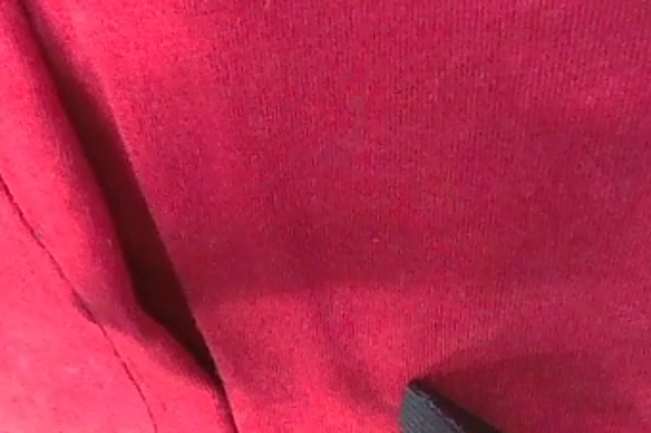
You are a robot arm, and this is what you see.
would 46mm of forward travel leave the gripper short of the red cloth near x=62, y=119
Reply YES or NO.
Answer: NO
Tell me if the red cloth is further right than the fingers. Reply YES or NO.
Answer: NO
